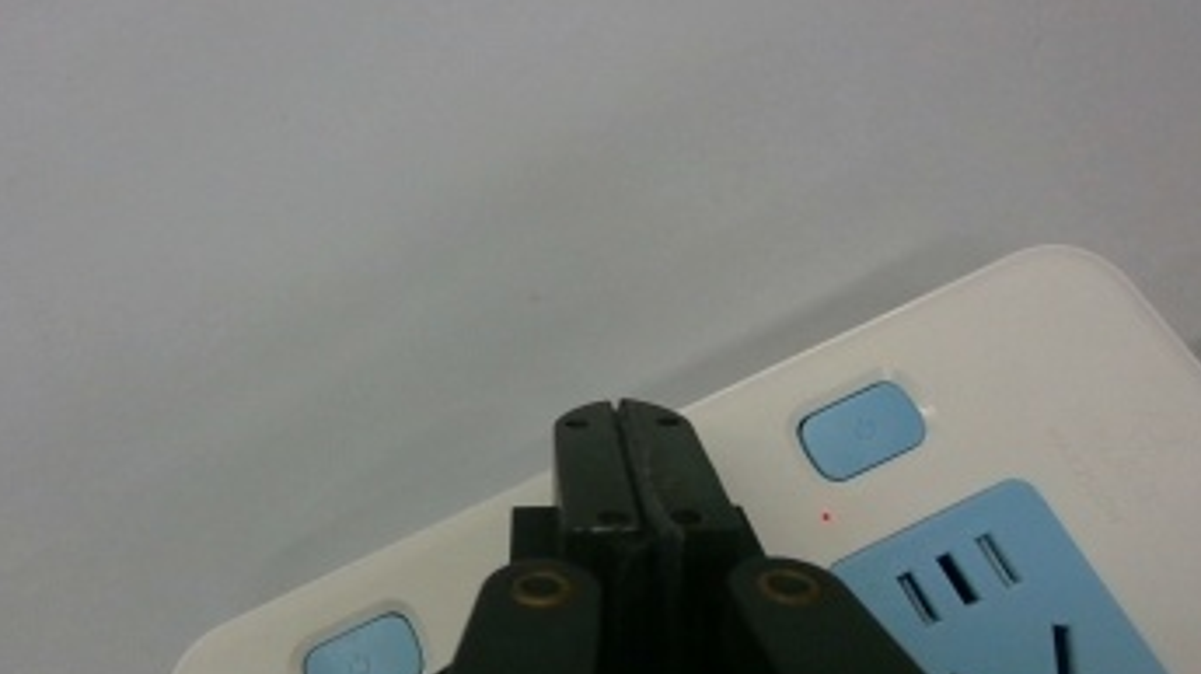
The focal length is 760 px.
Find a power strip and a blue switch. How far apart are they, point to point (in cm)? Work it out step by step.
Power strip: pixel (1038, 396), depth ≈ 11.6 cm
Blue switch: pixel (860, 427), depth ≈ 11.7 cm
Gap in the image plane ≈ 2.7 cm
Depth gap = 11.7 − 11.6 = 0.1 cm
Total distance = √(gap in the image plane² + depth gap²) = √(2.7² + 0.1²) = 2.7 cm
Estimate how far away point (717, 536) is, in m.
0.08
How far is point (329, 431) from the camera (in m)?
0.16
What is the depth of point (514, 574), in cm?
7.4
